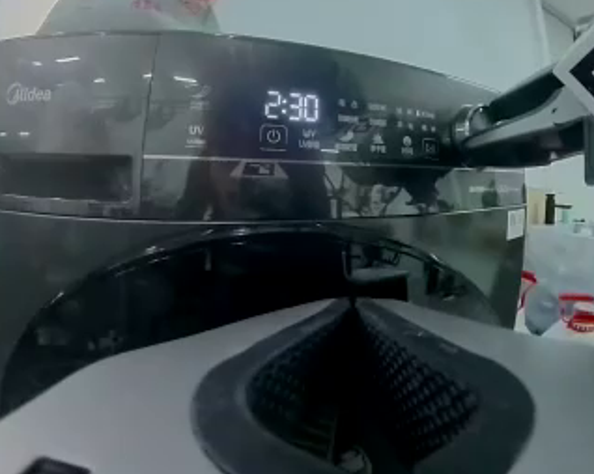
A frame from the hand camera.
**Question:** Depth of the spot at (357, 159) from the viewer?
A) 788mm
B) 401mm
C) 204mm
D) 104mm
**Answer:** C)

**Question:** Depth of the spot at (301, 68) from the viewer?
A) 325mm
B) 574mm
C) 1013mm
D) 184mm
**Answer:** D)

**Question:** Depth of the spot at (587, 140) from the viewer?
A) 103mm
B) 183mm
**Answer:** A)

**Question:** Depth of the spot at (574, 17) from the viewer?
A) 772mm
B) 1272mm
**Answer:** B)

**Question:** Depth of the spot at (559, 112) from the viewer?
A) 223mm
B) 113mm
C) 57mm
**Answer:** B)

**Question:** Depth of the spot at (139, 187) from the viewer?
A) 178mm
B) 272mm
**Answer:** A)

